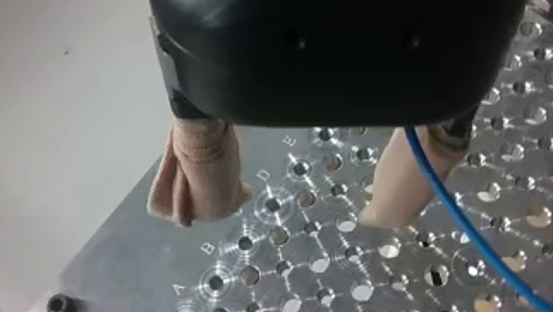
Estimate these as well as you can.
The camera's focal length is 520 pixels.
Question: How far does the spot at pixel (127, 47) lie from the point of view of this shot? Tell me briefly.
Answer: Maybe 123.9 cm.

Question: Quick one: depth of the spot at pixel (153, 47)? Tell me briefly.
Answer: Roughly 122.3 cm.

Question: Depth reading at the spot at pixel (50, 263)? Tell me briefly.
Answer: About 103.1 cm.

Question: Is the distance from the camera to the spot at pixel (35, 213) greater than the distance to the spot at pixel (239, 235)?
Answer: Yes

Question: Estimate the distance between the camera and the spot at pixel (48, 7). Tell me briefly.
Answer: Estimated at 135.6 cm.

